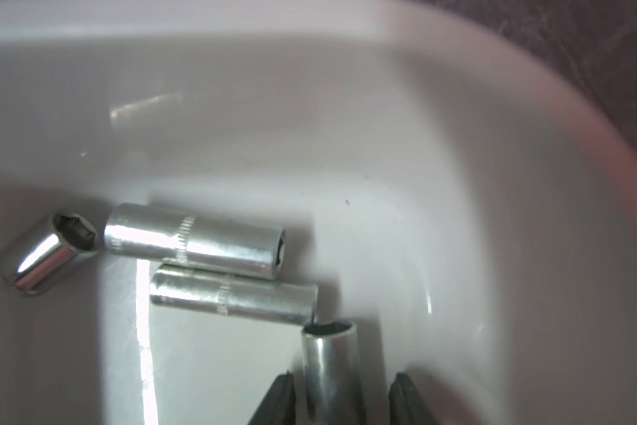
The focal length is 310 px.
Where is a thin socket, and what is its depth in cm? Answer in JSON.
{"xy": [185, 239], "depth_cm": 9.1}
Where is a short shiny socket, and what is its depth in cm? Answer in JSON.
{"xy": [60, 241], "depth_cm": 8.7}
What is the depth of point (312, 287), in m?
0.096
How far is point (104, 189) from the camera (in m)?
0.093
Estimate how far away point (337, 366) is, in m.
0.086
